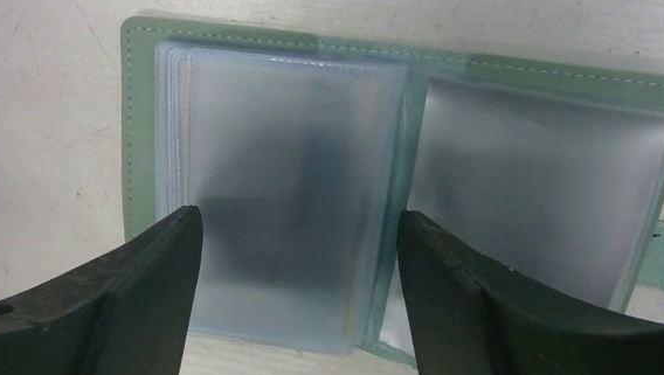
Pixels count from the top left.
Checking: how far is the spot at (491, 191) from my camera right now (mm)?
156mm
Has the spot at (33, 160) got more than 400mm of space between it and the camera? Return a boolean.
false
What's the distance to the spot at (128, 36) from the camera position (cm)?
15.0cm
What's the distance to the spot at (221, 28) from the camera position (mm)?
146mm
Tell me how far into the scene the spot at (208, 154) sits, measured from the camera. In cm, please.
15.6cm
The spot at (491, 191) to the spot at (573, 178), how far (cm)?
2.4cm
